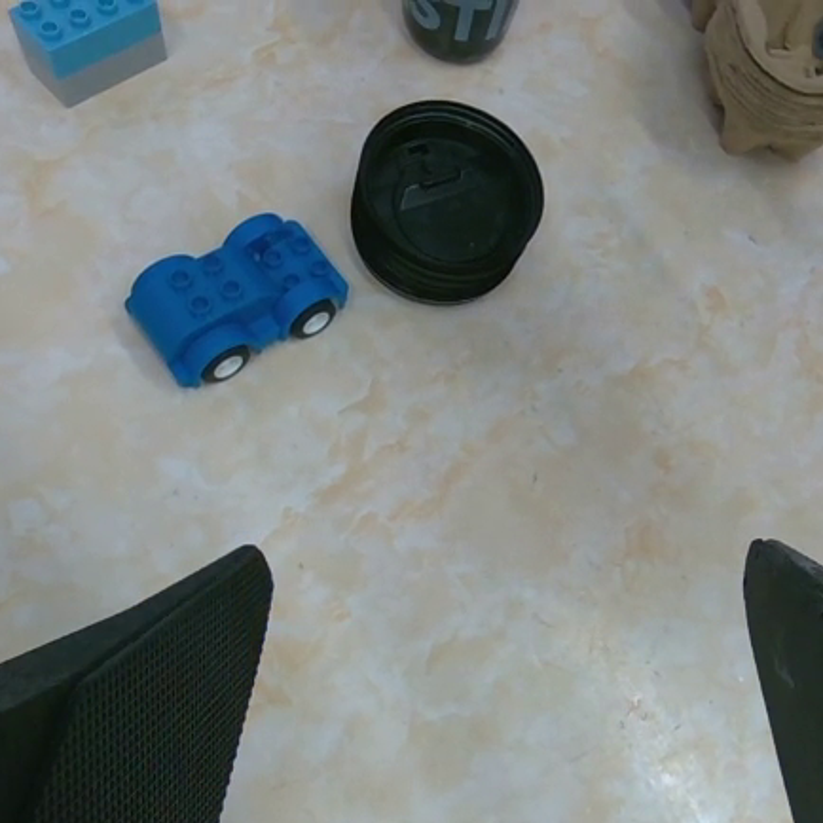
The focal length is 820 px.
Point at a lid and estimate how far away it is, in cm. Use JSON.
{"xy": [444, 213], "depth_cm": 41.0}
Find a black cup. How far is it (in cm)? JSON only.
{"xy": [444, 36], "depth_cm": 48.3}
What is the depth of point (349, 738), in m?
0.351
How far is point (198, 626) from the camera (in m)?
0.114
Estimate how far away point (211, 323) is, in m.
0.368
